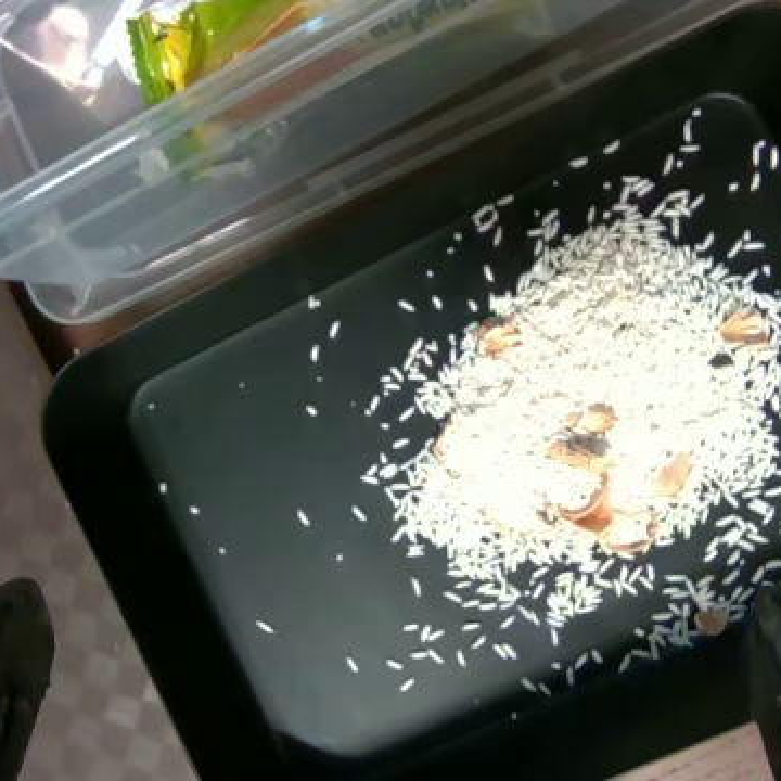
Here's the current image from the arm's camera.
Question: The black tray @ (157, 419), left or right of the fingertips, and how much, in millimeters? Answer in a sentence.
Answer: The lateral shift required before the jaws line up with the black tray @ (157, 419) is 87 millimeters left.

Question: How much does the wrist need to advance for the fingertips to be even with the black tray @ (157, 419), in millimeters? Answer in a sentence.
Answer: Counting only the direction the gripper points, the black tray @ (157, 419) is ahead of the jaw tips by 162 millimeters.

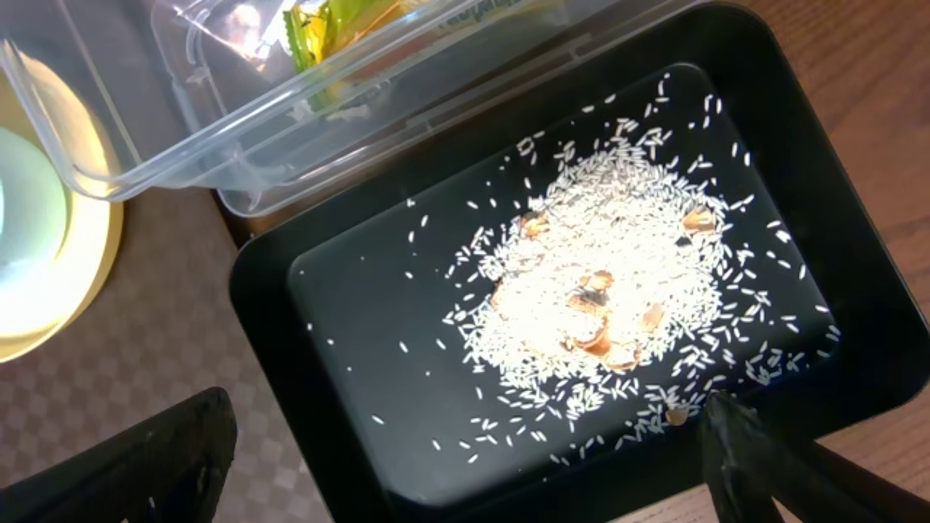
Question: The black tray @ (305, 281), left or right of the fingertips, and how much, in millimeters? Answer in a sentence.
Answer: The lateral shift required before the jaws line up with the black tray @ (305, 281) is 88 millimeters left.

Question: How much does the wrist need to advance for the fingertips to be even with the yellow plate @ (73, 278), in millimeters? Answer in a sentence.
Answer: Counting only the direction the gripper points, the yellow plate @ (73, 278) is ahead of the jaw tips by 173 millimeters.

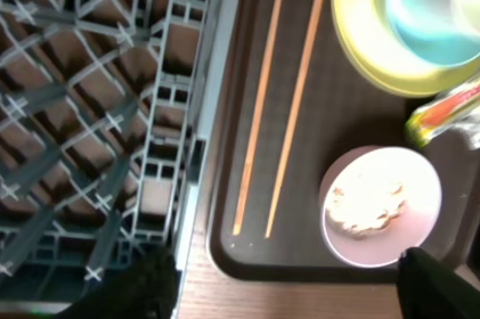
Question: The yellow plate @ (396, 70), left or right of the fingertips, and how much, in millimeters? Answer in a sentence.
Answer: The lateral shift required before the jaws line up with the yellow plate @ (396, 70) is 108 millimeters right.

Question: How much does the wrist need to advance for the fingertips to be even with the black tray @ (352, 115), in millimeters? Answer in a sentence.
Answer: Counting only the direction the gripper points, the black tray @ (352, 115) is ahead of the jaw tips by 264 millimeters.

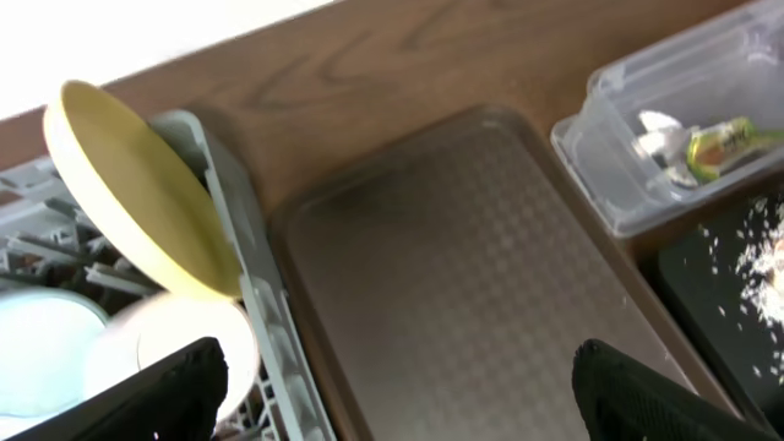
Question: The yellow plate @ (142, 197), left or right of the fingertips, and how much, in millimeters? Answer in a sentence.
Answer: The lateral shift required before the jaws line up with the yellow plate @ (142, 197) is 154 millimeters left.

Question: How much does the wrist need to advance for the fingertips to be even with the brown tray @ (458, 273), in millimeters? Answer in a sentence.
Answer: Counting only the direction the gripper points, the brown tray @ (458, 273) is ahead of the jaw tips by 258 millimeters.

